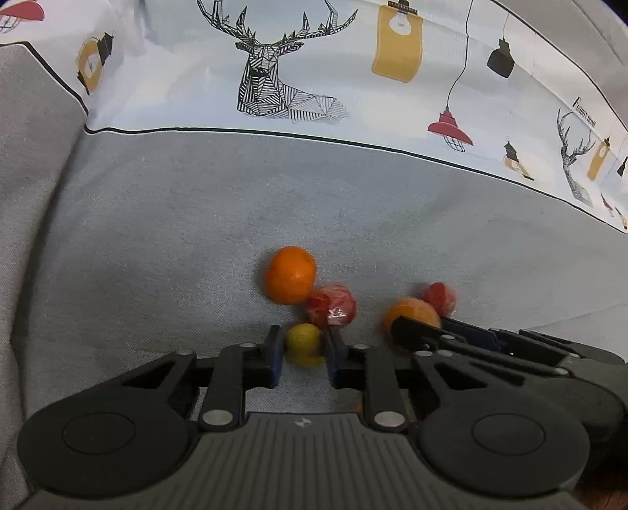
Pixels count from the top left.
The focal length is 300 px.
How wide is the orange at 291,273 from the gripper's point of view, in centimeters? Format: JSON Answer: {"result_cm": 2.9}
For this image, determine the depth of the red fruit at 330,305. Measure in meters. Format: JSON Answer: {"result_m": 0.176}
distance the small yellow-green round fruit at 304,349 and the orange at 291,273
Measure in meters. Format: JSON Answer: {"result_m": 0.045}
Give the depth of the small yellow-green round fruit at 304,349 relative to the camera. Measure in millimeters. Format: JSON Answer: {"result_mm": 158}
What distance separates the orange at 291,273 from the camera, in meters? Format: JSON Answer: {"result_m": 0.172}
